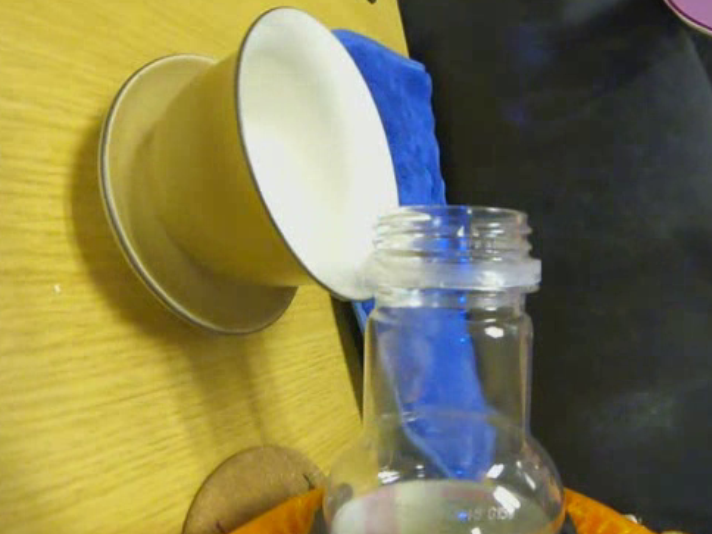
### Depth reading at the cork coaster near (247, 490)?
17.6 cm

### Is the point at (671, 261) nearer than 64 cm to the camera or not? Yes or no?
yes

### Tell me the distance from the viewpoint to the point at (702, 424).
35.2 cm

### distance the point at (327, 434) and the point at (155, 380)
11.4 cm

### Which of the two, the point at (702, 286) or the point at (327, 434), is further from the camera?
the point at (702, 286)

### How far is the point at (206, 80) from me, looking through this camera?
12.7 cm

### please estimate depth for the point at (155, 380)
15.9 cm

